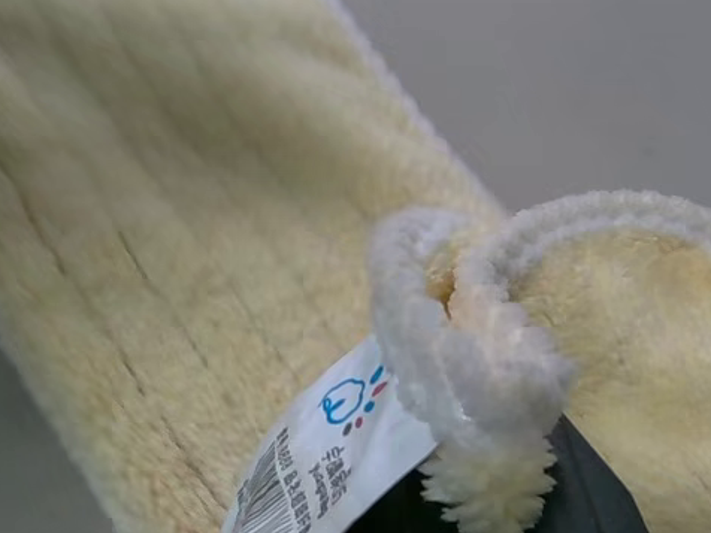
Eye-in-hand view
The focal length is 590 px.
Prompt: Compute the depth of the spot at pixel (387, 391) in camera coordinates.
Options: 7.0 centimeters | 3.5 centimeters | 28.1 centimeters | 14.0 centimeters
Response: 7.0 centimeters

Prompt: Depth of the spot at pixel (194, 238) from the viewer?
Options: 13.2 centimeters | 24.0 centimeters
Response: 13.2 centimeters

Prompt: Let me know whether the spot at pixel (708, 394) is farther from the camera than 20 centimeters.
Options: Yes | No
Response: No

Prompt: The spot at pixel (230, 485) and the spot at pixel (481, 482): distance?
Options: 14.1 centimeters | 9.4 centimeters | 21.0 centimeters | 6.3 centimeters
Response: 6.3 centimeters

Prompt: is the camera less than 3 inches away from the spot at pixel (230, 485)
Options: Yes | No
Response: No

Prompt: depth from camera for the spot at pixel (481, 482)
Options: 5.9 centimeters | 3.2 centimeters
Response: 5.9 centimeters

